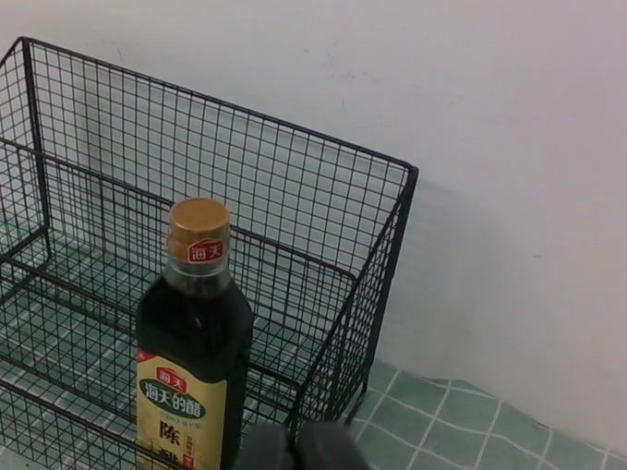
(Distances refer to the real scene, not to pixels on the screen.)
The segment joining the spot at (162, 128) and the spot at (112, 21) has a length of 10.1 centimeters.
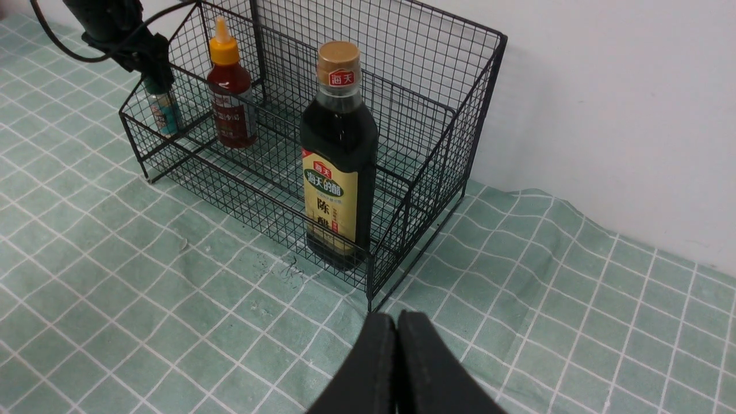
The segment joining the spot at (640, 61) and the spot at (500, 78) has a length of 14.9 centimeters.
